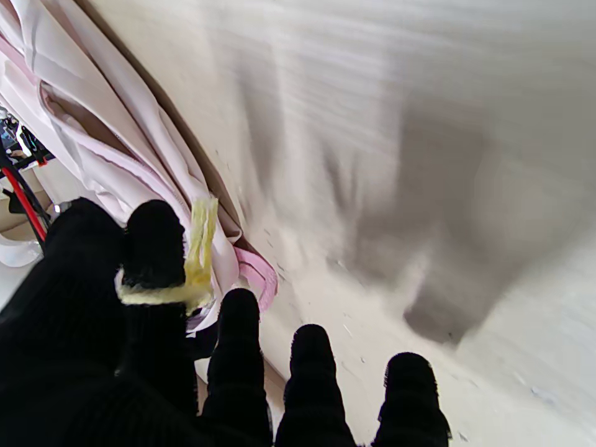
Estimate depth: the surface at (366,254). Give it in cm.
16.1 centimetres.

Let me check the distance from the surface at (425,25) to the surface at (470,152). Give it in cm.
3.3 centimetres.

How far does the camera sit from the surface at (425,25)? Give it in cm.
8.4 centimetres.

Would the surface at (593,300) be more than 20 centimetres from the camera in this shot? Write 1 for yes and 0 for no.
0

